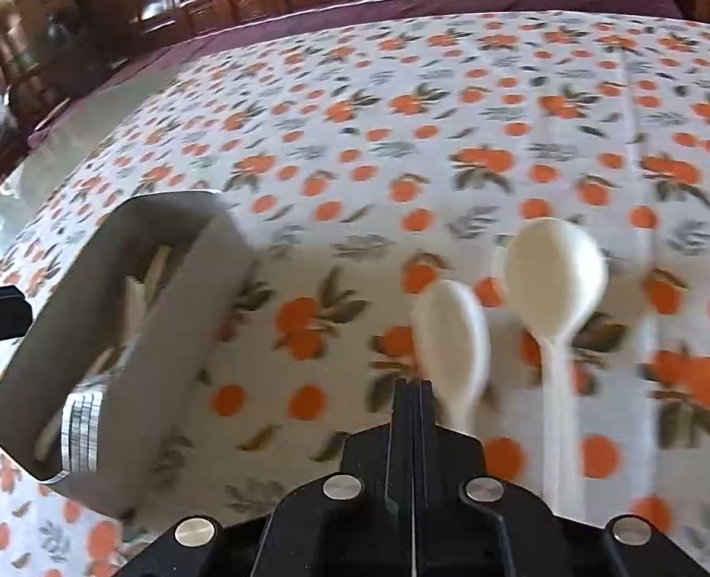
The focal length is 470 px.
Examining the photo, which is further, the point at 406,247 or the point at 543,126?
the point at 543,126

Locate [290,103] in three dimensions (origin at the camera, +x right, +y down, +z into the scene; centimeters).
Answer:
(-7.5, -20.3, 48.7)

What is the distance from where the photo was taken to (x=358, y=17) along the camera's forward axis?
102.4 centimetres

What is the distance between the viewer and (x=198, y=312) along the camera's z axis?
0.267m

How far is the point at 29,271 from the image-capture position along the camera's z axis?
17.43 inches

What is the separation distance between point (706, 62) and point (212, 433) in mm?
555

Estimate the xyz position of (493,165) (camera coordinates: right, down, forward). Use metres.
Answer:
(0.098, -0.089, 0.318)

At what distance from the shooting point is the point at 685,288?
20.8 cm

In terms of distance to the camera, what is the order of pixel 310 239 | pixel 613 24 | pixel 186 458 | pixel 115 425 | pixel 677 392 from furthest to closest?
pixel 613 24, pixel 310 239, pixel 186 458, pixel 115 425, pixel 677 392

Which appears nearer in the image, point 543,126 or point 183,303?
point 183,303

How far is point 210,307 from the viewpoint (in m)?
0.278

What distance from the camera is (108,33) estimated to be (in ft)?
5.353

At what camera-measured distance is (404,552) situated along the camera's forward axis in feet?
0.226

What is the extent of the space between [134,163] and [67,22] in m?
1.554

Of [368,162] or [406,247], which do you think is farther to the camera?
[368,162]

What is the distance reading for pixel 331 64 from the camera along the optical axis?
0.535 metres

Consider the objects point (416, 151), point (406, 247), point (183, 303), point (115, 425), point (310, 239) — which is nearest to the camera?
point (115, 425)

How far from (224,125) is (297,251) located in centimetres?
27.1

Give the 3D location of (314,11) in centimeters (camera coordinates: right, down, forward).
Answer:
(-13.7, -78.9, 117.7)

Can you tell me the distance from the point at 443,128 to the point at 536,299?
20.0 cm

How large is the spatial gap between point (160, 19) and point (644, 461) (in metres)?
1.968

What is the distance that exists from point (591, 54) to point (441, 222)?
0.296m

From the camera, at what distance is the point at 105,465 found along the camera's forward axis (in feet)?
0.663
